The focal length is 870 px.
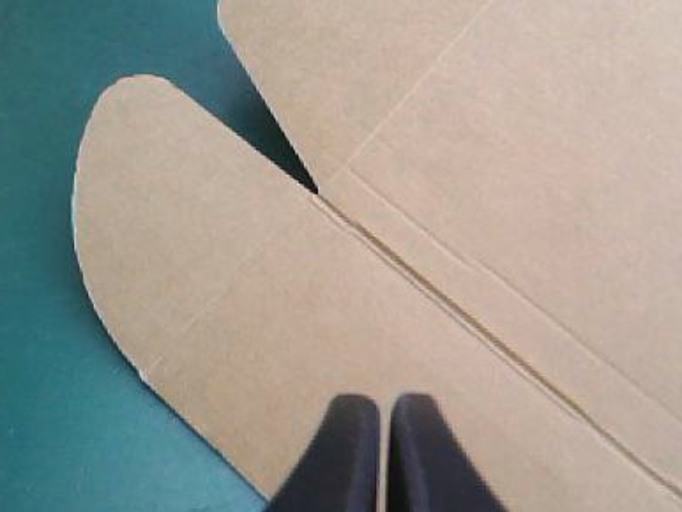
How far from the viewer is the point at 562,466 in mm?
319

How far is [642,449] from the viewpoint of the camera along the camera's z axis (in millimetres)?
315

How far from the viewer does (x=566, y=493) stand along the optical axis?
317 mm

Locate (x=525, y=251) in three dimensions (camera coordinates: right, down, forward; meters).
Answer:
(0.071, -0.002, 0.335)

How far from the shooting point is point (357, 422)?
0.355 ft

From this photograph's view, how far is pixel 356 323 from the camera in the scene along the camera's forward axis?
34.1 cm

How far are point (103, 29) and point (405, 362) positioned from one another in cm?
21.6

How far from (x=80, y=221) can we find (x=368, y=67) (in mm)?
134

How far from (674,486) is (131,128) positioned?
0.253 meters

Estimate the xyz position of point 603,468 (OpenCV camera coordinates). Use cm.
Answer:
(9.5, 7.7, 31.6)

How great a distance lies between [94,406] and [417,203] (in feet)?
0.479

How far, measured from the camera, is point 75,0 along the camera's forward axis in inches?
16.55

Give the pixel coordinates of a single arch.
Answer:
(386, 406)

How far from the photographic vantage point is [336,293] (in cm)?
34.4

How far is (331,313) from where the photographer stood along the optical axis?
34.3 centimetres
